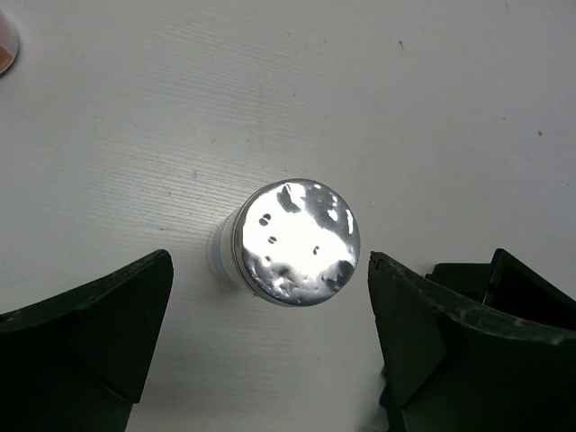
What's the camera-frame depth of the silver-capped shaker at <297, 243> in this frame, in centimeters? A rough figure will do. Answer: about 15 cm
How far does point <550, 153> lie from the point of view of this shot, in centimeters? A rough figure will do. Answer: about 42 cm
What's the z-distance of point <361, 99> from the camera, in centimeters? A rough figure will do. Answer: about 35 cm
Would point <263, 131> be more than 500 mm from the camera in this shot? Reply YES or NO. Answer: NO
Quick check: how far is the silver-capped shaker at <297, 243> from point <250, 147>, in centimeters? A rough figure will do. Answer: about 18 cm
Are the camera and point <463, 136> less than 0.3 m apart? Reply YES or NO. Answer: NO
